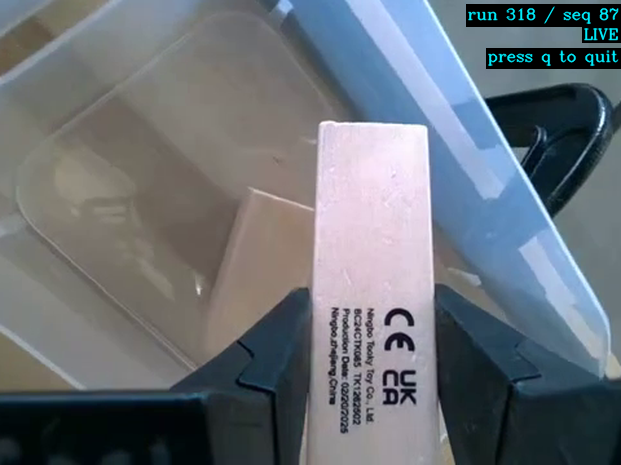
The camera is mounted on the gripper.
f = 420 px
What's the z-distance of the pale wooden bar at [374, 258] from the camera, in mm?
96 millimeters
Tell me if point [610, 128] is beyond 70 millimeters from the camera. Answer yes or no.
Yes
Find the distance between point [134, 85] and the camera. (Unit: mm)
164 millimeters
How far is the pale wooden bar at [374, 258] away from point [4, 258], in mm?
148 millimeters
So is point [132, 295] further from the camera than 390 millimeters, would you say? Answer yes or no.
No
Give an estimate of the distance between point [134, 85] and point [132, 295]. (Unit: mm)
85 millimeters
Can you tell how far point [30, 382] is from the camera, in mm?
172 millimeters
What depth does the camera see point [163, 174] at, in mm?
177 millimeters
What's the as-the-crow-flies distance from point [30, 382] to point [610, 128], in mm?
264 millimeters
